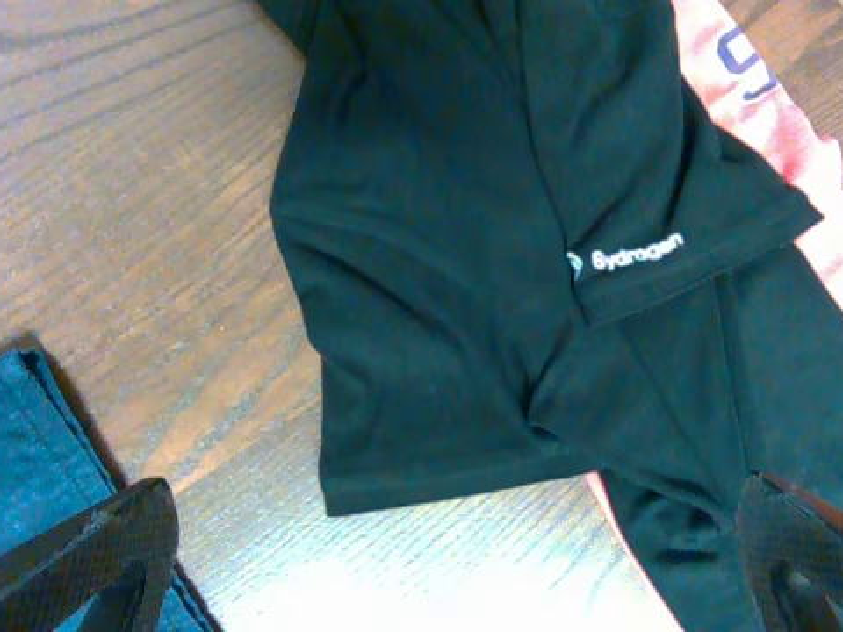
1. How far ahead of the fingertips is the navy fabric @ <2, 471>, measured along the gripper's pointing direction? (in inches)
Approximately 5.9 inches.
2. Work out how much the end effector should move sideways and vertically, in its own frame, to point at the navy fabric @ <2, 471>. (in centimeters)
The in-plane displacement from the gripper axis to the navy fabric @ <2, 471> amounts to 22.6 centimeters to the left and 11.8 centimeters down.
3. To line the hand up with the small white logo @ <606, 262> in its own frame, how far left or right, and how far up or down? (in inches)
It's 3.2 inches to the right and 1.2 inches down.
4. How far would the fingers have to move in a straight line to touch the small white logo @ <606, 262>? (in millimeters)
I'd put it at 231 millimeters.
